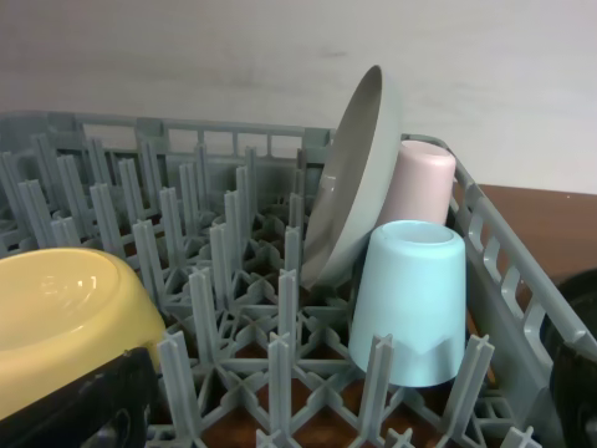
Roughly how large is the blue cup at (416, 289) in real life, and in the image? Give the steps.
Actual size ≈ 9.9 cm
Edge pixels: (399, 385), (428, 223)
Size in pixels = √((428 − 399)² + (385 − 223)²) = 165 px
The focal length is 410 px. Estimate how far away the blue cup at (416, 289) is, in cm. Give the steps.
Distance from the camera = focal length × actual size / size in pixels = 410 × 9.9 / 165 = 24.6 cm
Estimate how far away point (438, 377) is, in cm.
23.7
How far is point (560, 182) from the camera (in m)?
0.633
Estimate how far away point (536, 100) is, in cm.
56.9
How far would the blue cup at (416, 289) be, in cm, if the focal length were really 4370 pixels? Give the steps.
Distance from the camera = focal length × actual size / size in pixels = 4370 × 9.9 / 165 = 262.2 cm
